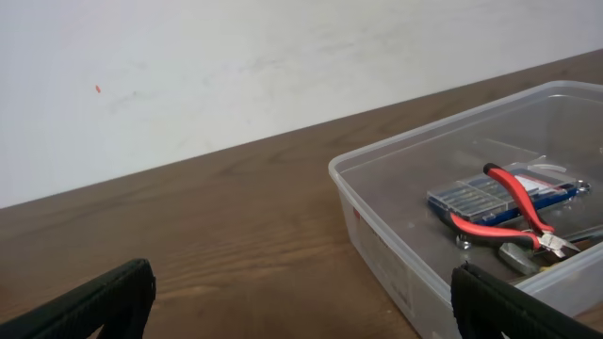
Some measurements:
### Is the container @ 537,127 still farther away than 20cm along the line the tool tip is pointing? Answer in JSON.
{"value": true}

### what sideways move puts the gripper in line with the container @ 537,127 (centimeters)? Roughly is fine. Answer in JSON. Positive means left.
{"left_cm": -29}

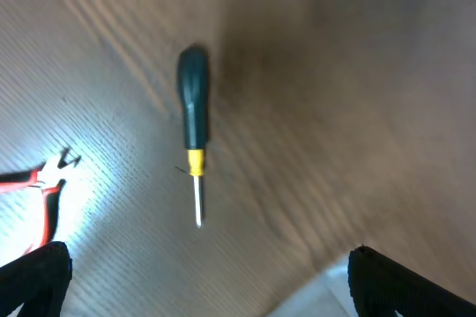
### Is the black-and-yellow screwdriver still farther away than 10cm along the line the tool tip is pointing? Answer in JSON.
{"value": true}

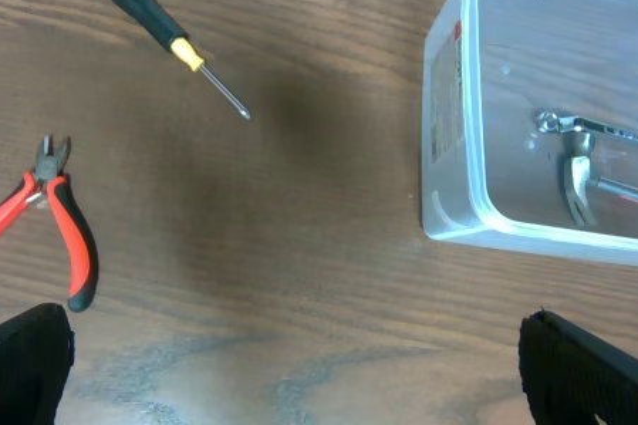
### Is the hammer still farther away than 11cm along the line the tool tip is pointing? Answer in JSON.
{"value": true}

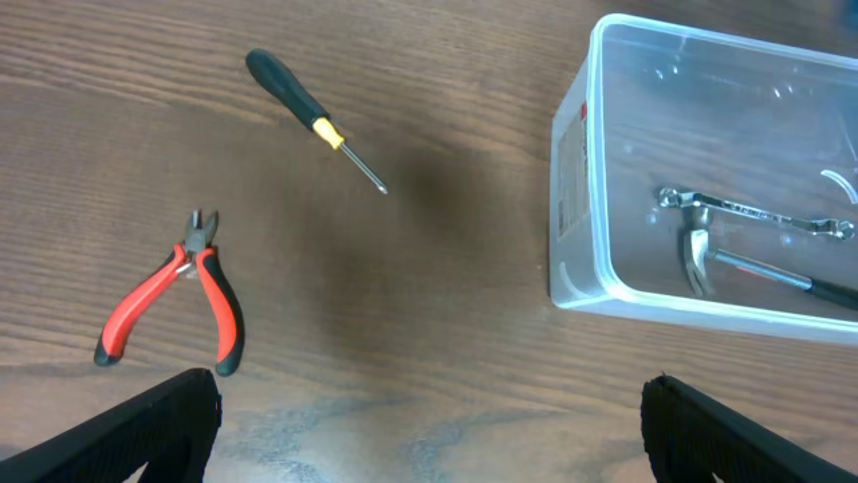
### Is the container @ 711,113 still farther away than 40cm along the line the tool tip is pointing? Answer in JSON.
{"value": false}

